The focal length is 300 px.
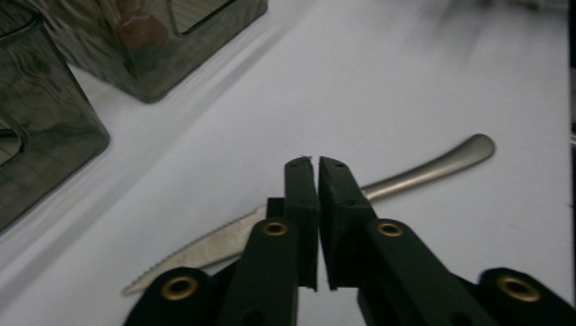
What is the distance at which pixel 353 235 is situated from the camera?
7.6cm

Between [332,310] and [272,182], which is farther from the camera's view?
[272,182]

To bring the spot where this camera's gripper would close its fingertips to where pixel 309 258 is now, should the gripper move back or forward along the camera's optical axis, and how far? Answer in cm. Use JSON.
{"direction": "back", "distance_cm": 3.8}

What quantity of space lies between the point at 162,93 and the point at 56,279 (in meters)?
0.120

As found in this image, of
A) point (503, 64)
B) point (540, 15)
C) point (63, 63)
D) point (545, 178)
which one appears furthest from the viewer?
point (540, 15)

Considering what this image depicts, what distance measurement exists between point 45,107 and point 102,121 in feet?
0.175

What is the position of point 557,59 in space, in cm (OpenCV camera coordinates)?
(24.1, -9.3, 26.2)

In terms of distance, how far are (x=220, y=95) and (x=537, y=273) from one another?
0.213 m

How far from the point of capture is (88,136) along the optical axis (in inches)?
6.26

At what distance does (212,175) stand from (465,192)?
0.152 metres

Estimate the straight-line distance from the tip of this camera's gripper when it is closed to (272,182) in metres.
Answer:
0.061

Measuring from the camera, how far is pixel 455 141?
0.655 ft

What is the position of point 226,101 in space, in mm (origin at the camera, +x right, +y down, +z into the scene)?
(-43, -43, 203)

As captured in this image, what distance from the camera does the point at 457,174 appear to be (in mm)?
185

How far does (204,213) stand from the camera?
0.157 metres

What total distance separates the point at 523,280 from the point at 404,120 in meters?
0.164

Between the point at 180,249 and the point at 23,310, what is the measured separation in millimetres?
66

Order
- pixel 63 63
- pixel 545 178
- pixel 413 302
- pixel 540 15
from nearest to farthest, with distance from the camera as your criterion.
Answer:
1. pixel 413 302
2. pixel 63 63
3. pixel 545 178
4. pixel 540 15

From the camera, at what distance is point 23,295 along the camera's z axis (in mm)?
129

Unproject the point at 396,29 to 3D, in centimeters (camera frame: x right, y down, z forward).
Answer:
(9.9, -12.3, 26.8)

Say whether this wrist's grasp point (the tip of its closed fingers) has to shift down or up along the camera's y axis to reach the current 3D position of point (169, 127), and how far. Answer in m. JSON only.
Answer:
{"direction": "up", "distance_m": 0.031}

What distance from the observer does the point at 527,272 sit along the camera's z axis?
0.154 metres

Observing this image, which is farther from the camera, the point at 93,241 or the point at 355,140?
the point at 355,140

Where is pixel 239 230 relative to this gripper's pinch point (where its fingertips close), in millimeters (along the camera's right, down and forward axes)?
(-35, 27, 39)

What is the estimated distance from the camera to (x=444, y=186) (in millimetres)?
179

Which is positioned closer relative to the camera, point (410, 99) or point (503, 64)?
point (410, 99)

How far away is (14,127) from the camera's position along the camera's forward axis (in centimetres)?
12.4
